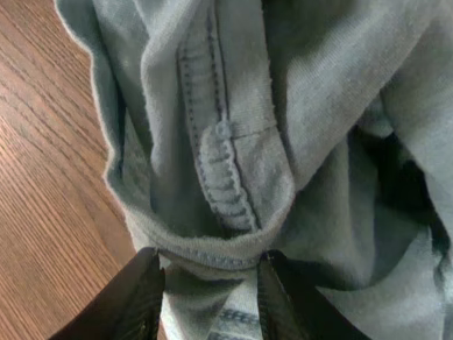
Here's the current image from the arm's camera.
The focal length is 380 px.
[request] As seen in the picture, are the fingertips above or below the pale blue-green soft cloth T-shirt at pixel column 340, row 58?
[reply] Below
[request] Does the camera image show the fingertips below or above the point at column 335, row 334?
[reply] Above
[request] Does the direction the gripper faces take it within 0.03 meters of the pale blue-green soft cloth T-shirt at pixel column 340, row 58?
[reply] Nope
